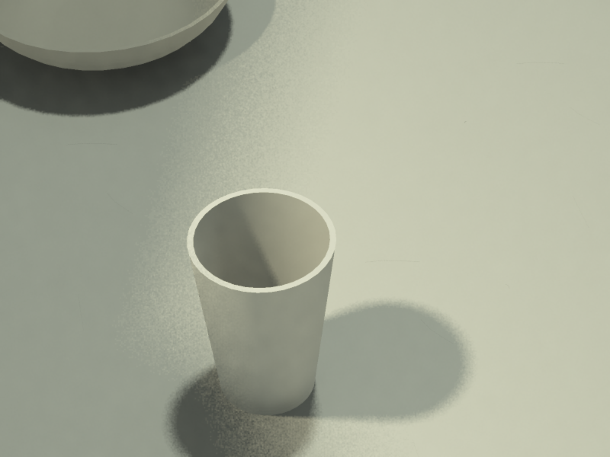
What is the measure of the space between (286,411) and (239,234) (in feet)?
0.316

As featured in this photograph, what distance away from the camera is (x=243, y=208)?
0.759 m

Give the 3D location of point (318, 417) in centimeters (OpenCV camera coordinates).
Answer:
(0.7, 9.7, 78.4)

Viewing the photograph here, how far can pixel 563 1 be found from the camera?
1.043 m

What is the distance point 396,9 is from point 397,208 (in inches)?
7.77

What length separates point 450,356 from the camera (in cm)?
81.2

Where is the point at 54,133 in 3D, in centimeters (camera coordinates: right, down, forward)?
(-15.6, -5.9, 94.8)

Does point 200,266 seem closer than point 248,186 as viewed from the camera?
Yes

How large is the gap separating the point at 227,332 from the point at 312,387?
3.00 inches

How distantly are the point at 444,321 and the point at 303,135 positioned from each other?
17.4 cm

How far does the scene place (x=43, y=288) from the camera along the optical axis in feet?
2.795

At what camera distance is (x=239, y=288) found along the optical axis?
708 millimetres

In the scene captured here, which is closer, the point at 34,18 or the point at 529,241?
the point at 529,241

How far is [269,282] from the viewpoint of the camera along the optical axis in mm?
791

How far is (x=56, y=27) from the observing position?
1.020 metres

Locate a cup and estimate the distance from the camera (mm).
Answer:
(263, 321), 723 mm

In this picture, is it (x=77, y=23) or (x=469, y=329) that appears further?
(x=77, y=23)

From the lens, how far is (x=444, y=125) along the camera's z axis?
950mm
